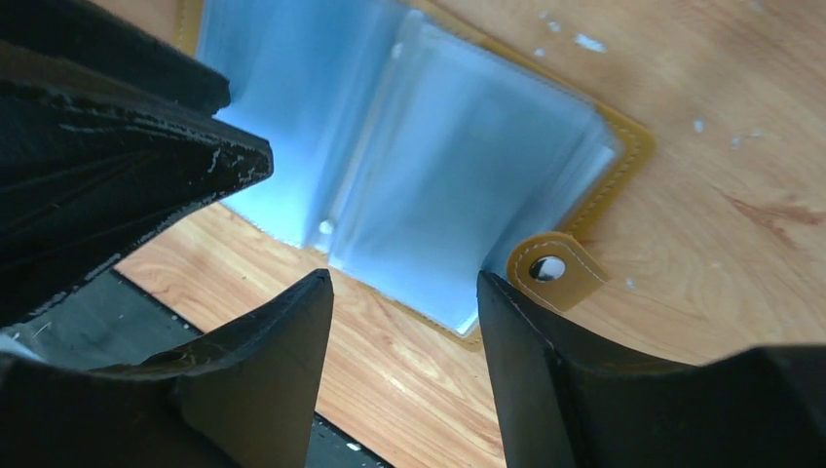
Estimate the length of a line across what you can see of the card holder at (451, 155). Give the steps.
True size ≈ 16.1 cm
Opposite edges: (178, 21), (581, 248)
Size in the image = √((581 − 178)² + (248 − 21)²) = 463 px
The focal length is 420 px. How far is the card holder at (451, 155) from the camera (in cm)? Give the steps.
Distance from the camera = focal length × true size / size in the image = 420 × 16.1 / 463 = 14.6 cm
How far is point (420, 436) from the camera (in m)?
0.207
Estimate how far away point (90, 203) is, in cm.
9.5
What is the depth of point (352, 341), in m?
0.193
